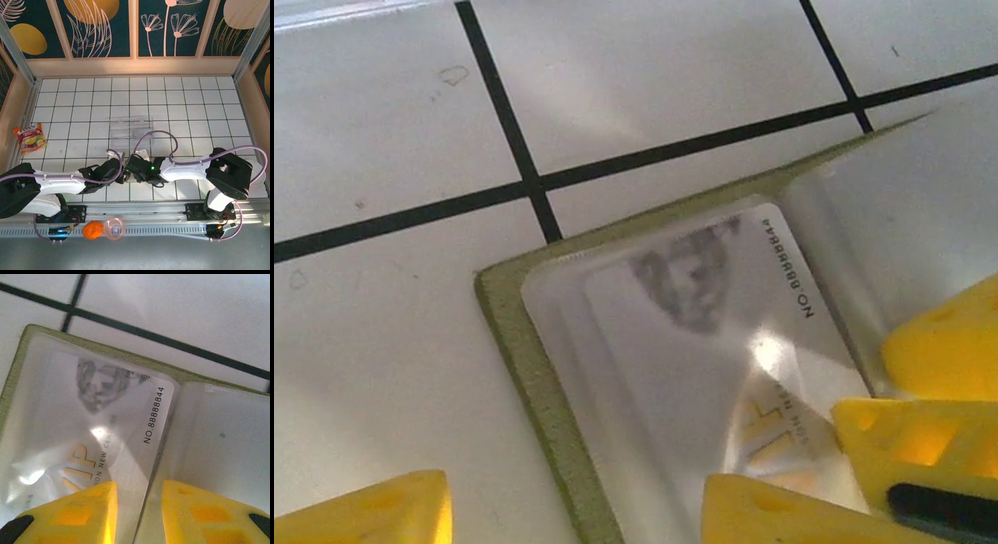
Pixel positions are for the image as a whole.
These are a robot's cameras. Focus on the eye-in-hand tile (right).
Q1. how far the card holder at (521, 349) from gripper fingers
a. 5.5 centimeters
b. 3.4 centimeters
A1. b

